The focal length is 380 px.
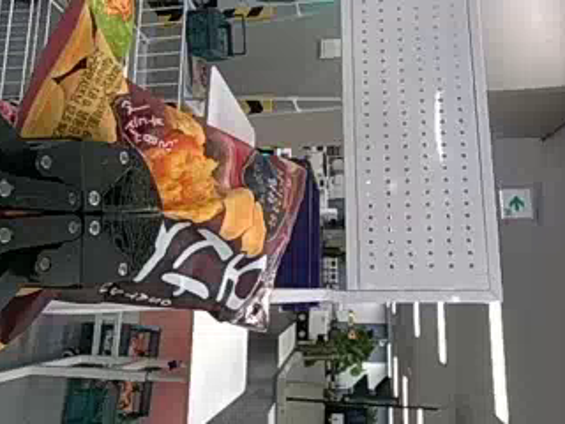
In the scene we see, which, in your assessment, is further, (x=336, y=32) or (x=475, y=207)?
(x=336, y=32)

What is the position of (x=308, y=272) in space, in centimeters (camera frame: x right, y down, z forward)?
(8.7, 20.5, 129.4)

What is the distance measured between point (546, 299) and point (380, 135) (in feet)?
9.433

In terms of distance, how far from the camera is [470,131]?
50.3 cm

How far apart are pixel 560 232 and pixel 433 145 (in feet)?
8.676

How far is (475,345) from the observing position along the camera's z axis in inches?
146.12

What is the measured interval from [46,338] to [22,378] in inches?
7.33

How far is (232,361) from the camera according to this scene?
1422 millimetres

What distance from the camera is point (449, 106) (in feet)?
1.682

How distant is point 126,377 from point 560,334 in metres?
2.656

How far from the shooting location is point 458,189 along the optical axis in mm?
492

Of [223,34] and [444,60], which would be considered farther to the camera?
[223,34]

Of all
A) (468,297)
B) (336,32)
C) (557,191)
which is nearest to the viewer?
(468,297)

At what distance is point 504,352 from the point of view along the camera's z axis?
326.1 cm

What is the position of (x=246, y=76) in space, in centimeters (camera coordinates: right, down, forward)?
(-22.9, -86.1, 243.8)

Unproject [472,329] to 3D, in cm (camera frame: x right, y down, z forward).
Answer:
(189.3, 117.0, 376.7)

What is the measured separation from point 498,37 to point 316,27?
1.070 meters

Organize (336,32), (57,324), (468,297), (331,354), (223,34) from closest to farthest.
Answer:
(468,297)
(57,324)
(223,34)
(336,32)
(331,354)

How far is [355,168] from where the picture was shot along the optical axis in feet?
1.696

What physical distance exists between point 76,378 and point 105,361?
0.445 ft

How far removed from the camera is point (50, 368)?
4.779 feet

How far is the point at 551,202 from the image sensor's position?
8.735 feet

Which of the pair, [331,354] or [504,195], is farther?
[331,354]
